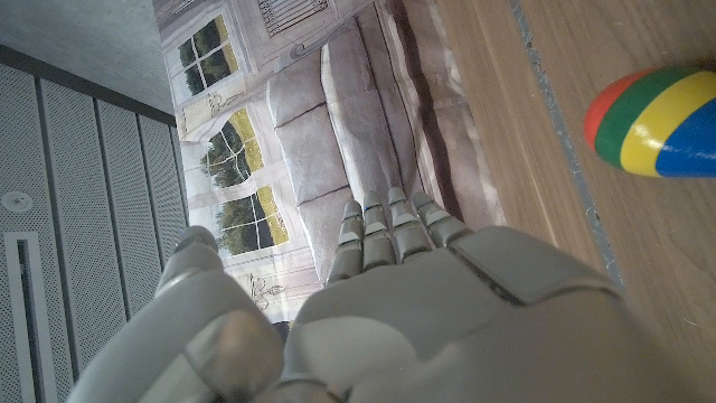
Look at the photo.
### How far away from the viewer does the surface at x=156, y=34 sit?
113.8 centimeters

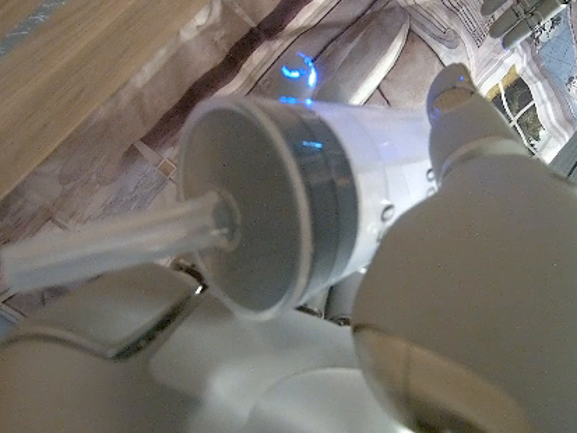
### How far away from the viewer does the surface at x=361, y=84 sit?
61.0 centimeters

